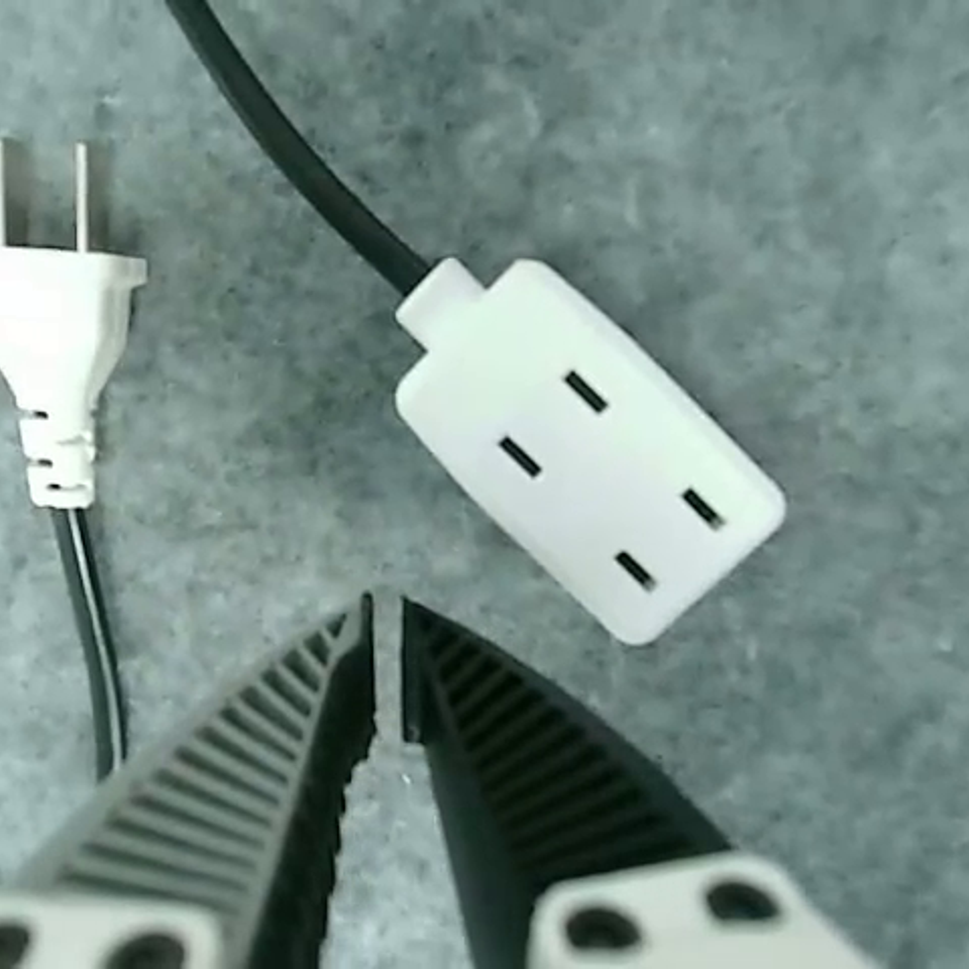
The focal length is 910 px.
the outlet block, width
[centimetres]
roughly 3.0 cm
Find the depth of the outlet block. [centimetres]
Approximately 11.9 cm.
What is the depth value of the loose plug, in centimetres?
Depth: 13.0 cm.
